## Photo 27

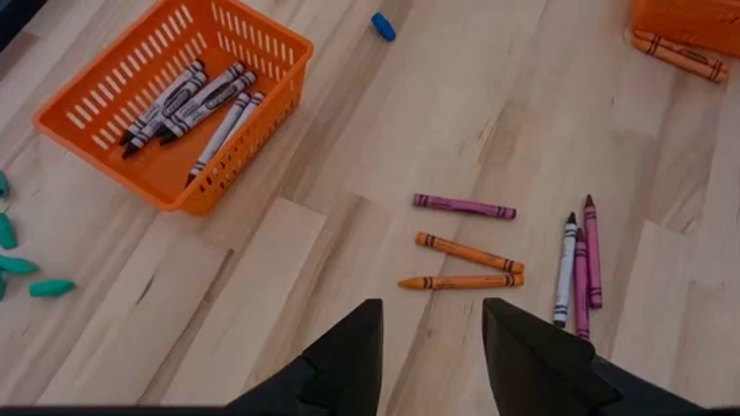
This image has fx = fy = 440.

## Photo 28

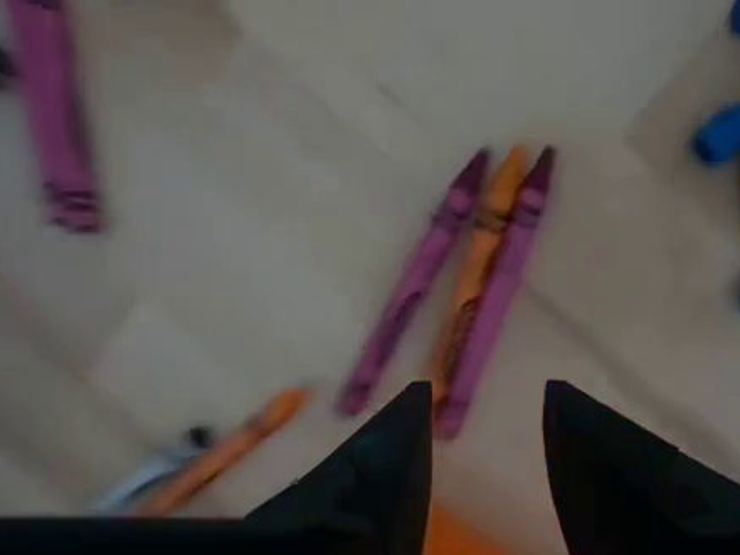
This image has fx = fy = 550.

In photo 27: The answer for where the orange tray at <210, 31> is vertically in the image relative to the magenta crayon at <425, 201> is up.
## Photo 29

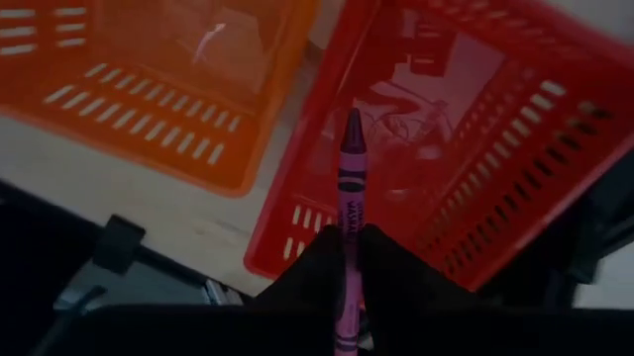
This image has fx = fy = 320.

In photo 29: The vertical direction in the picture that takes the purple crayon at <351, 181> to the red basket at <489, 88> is up.
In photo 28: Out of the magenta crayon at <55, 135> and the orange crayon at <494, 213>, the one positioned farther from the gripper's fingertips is the magenta crayon.
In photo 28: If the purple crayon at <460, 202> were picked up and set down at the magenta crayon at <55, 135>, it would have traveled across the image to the left.
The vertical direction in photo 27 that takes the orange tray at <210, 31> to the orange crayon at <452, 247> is down.
